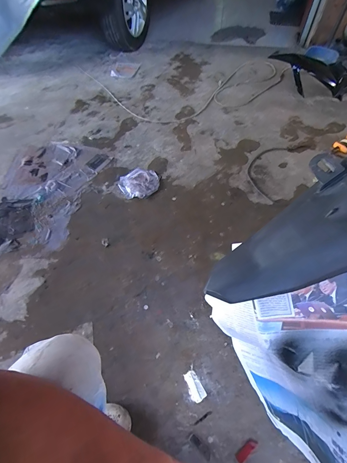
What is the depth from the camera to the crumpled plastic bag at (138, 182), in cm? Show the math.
Edge pixels: (117, 183), (160, 183)
Real size across the view ~ 21.2 cm
Apparent size = 160 - 117 = 43 px
Focal length ~ 260 px
Distance = focal length * real size / apparent size = 260 * 21.2 / 43 = 128.2 cm
